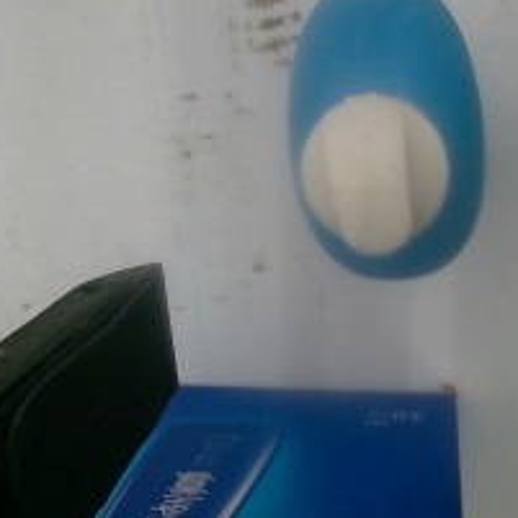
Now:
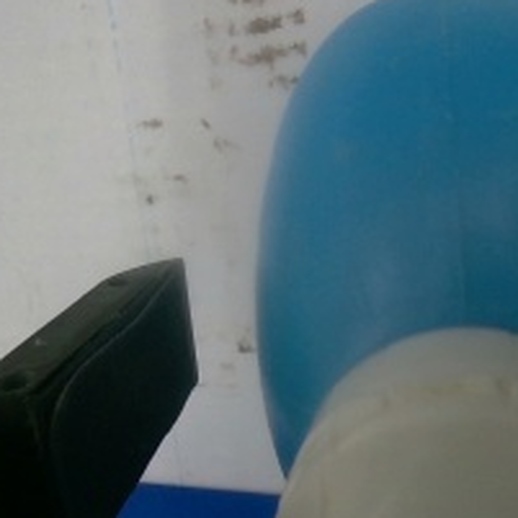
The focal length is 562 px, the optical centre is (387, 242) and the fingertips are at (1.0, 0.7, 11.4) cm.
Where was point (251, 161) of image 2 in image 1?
[263, 122]
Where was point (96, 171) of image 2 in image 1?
[146, 133]
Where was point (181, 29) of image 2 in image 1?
[212, 27]
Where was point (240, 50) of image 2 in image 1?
[255, 41]
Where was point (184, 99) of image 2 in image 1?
[213, 78]
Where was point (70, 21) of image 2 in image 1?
[130, 24]
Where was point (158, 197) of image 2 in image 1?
[193, 152]
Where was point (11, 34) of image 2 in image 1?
[85, 34]
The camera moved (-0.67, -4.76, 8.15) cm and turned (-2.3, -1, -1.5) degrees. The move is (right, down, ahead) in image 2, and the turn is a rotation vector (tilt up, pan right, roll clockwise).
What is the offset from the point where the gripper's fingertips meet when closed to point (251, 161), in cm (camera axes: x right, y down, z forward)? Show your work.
In image 1: (263, 122)
Lens distortion: small
With the camera's turn undone = (263, 122) rotated by (2.3, 1, 1.5) degrees = (276, 96)
Parallax in y = 96 − 161 = -65 px
Pixels from centre = 96 − 242 = -146 px
Depth = (focal length × move down − pixels from centre × move ahead) / parallax = (562 × (-4.76) − (-146) × 8.15) / (-65) = (-2675.12 − (-1189.9)) / (-65) = -1485.22 / (-65) = 22.8 cm
Right of the camera = (x − centre x) × depth / focal length = (251 − 387) × 22.8 / 562 = -5.5 cm
Down from the camera = (y − centre y) × depth / focal length = (161 − 242) × 22.8 / 562 = -3.3 cm
From the fingertips = (right, down, depth) − fingertips = (-5.5, -3.3, 22.8) − (1.0, 0.7, 11.4) = (-6.5, -4.0, 11.4) cm
Between the fingers? no
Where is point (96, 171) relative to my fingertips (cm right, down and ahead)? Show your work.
In image 1: (146, 133)
Lens distortion: small
With the camera's turn undone = (146, 133) rotated by (2.3, 1, 1.5) degrees = (159, 104)
Parallax in y = 104 − 171 = -67 px
Pixels from centre = 104 − 242 = -138 px
Depth = (focal length × move down − pixels from centre × move ahead) / parallax = (562 × (-4.76) − (-138) × 8.15) / (-67) = (-2675.12 − (-1124.7)) / (-67) = -1550.42 / (-67) = 23.1 cm
Right of the camera = (x − centre x) × depth / focal length = (96 − 387) × 23.1 / 562 = -12.0 cm
Down from the camera = (y − centre y) × depth / focal length = (171 − 242) × 23.1 / 562 = -2.9 cm
From the fingertips = (right, down, depth) − fingertips = (-12.0, -2.9, 23.1) − (1.0, 0.7, 11.4) = (-13.0, -3.6, 11.7) cm
Between the fingers? no
